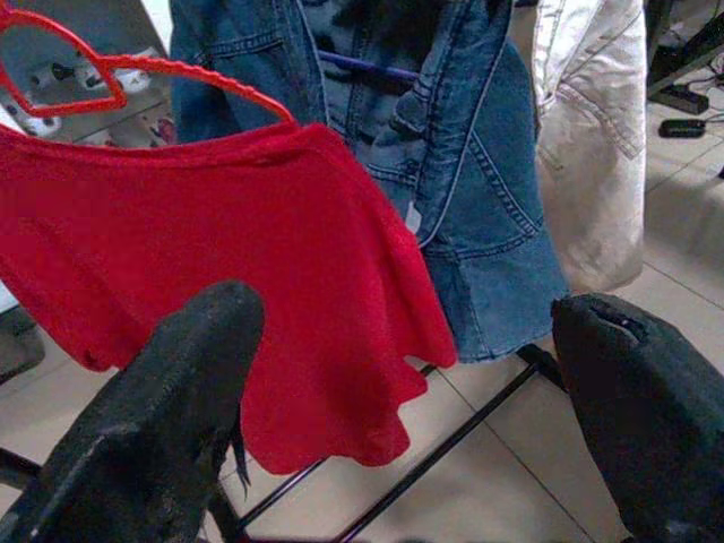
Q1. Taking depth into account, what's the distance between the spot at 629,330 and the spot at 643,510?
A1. 28mm

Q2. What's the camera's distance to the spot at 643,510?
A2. 70mm

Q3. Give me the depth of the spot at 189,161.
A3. 262mm

